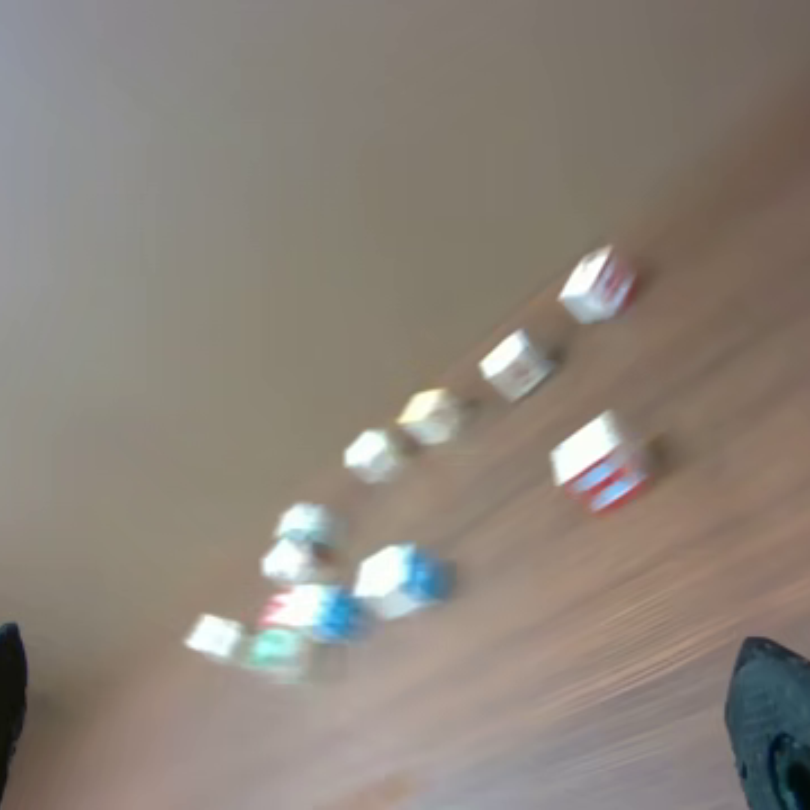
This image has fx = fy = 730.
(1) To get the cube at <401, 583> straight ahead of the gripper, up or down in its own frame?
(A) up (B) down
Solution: B
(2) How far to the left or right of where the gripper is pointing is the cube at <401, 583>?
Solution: 0.012 m right
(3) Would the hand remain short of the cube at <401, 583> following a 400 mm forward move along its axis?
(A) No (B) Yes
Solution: A
